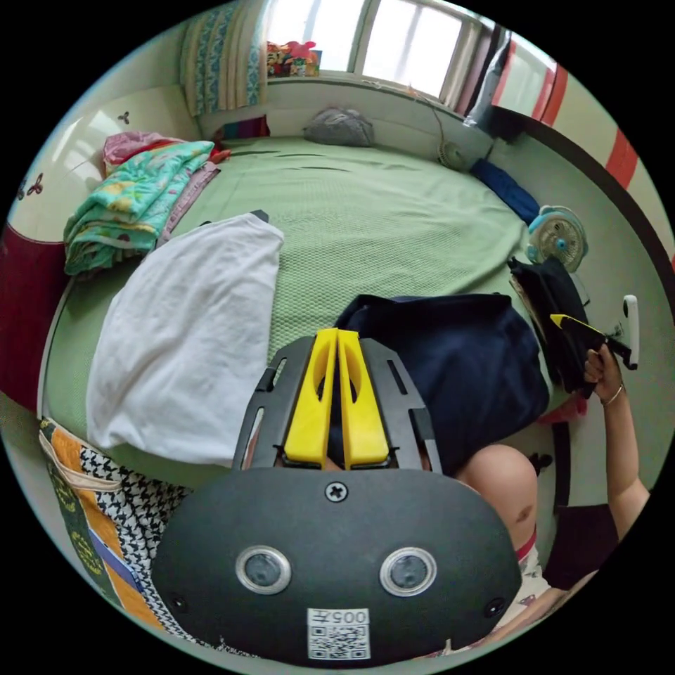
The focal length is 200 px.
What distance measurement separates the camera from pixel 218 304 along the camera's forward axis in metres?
0.250

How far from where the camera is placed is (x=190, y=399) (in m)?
0.211

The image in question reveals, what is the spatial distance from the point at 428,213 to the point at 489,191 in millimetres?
1074

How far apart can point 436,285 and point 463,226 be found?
1.222ft

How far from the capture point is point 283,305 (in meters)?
0.312

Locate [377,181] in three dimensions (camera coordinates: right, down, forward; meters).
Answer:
(0.136, -0.607, 0.600)

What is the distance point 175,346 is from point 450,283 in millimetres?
533

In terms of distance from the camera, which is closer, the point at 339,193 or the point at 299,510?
the point at 299,510

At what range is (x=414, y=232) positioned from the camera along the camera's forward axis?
46.0cm

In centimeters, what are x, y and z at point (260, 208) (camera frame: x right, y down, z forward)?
(-21.9, -35.9, 43.7)

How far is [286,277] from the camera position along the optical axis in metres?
0.337

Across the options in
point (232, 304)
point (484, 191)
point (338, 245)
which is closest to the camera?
point (232, 304)

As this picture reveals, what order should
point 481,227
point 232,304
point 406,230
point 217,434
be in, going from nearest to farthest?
point 217,434, point 232,304, point 406,230, point 481,227

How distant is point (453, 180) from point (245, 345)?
138.8 centimetres

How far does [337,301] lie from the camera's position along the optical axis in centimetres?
33.2

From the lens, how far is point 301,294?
1.062ft

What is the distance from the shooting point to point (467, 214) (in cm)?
60.4

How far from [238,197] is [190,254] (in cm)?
38.5

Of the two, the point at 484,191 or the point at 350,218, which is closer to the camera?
the point at 350,218

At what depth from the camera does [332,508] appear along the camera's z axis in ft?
0.143

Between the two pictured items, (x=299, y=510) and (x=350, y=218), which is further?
(x=350, y=218)

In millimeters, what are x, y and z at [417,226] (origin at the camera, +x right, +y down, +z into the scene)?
(213, -324, 477)

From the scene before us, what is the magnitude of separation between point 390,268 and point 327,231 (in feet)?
0.538
